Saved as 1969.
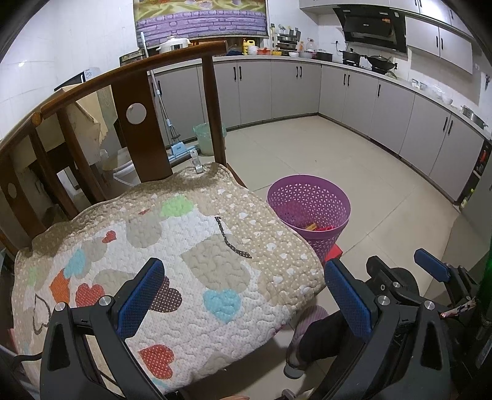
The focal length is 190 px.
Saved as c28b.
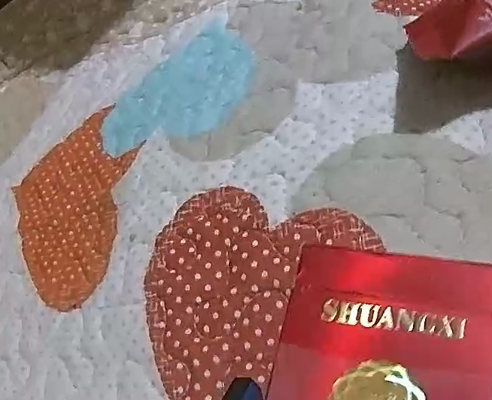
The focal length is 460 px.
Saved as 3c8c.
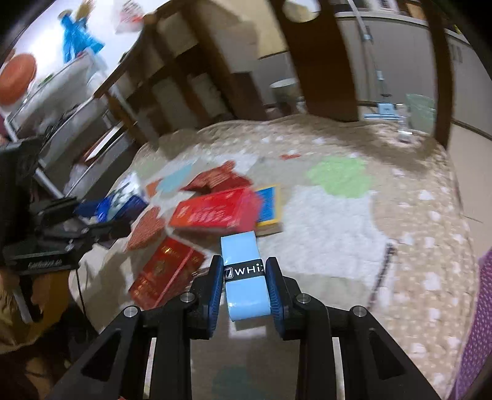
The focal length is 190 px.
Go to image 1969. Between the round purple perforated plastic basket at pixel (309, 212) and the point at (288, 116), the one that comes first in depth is the round purple perforated plastic basket at pixel (309, 212).
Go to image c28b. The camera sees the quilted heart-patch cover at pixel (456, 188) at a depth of 0.14 m.
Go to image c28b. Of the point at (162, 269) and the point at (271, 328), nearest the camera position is the point at (271, 328).
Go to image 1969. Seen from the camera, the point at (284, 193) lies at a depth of 0.53 m.
